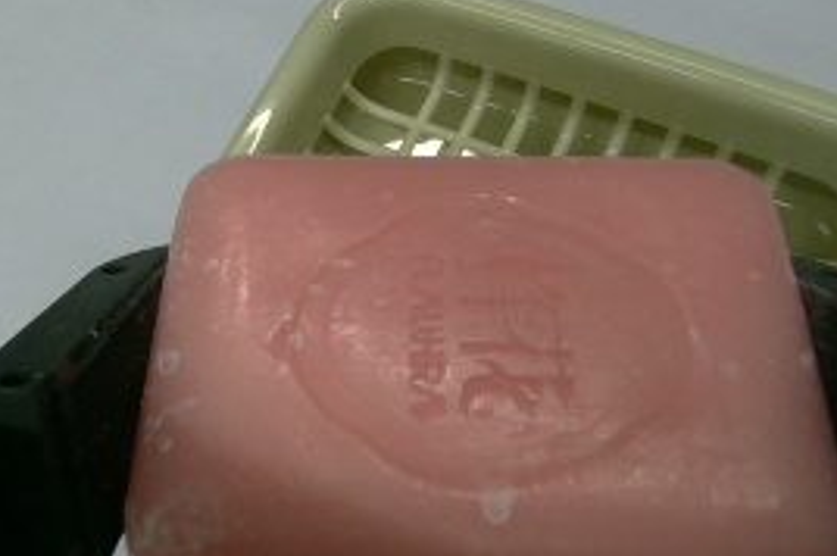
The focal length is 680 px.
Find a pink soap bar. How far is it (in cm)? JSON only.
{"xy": [485, 404], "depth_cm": 6.9}
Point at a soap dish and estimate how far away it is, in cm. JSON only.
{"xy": [435, 67], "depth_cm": 14.5}
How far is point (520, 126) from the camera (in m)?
0.142
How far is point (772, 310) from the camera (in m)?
0.076
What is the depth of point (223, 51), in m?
0.177
